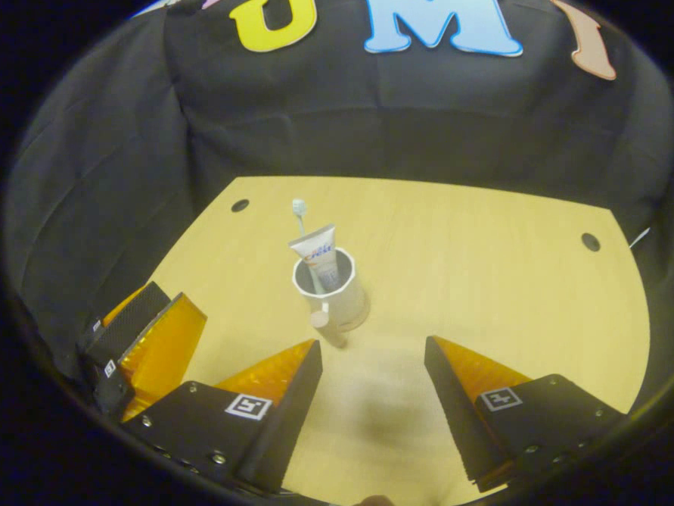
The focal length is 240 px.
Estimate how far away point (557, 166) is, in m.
0.444
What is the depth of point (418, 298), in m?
0.356
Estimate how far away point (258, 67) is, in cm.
50.3
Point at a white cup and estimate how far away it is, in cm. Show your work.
Location: (340, 307)
Edge pixels: (309, 305), (361, 287)
Size in pixels = √((361 - 309)² + (305 - 287)²) = 55 px
Physical size ≈ 6.6 cm
Distance from the camera = focal length × physical size / size in pixels = 240 × 6.6 / 55 = 28.8 cm
